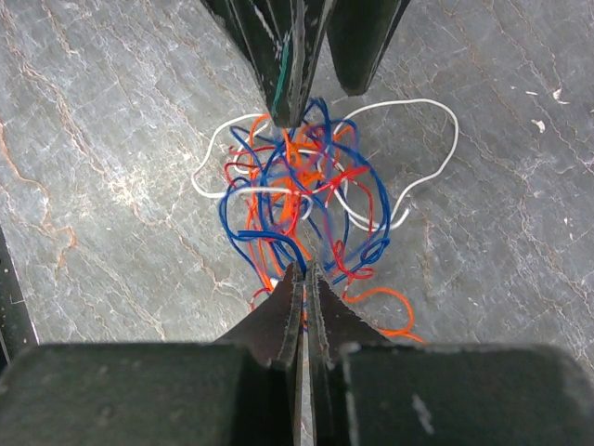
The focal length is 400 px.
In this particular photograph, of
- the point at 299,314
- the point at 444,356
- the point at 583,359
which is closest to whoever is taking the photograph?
the point at 444,356

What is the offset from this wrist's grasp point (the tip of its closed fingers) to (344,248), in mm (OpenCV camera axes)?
(27, -1, 106)

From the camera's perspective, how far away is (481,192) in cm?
25.8

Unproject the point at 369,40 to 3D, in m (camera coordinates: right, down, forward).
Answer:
(0.030, -0.076, 0.165)

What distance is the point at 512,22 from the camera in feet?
0.88

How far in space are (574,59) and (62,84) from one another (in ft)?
1.12

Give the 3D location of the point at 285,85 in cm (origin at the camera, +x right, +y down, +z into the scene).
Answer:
(-0.4, -5.2, 15.2)

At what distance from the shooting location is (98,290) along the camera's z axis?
0.25 meters

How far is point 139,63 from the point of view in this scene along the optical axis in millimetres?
265

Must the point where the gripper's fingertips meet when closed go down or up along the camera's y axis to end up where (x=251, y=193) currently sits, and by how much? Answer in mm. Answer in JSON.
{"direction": "up", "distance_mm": 36}

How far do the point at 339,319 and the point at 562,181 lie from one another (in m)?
0.24

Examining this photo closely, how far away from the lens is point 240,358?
0.117 ft

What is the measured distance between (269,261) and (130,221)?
0.09 meters

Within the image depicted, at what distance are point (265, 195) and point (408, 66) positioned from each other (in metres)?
0.13

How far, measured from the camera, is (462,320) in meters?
0.25

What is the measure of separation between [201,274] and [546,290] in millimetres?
221

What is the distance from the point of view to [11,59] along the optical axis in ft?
0.87

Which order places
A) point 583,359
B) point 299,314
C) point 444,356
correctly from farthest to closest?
point 583,359 → point 299,314 → point 444,356

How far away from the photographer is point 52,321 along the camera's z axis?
9.91 inches

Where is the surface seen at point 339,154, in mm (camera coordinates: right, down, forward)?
(27, -44, 258)

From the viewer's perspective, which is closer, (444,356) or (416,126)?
(444,356)

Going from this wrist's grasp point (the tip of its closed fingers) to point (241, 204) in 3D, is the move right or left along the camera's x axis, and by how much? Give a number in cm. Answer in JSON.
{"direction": "left", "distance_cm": 3.8}

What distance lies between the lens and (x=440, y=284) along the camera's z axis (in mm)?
253

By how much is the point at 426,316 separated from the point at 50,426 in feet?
0.81

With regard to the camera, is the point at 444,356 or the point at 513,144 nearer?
the point at 444,356

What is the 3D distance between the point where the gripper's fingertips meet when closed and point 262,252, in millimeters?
107
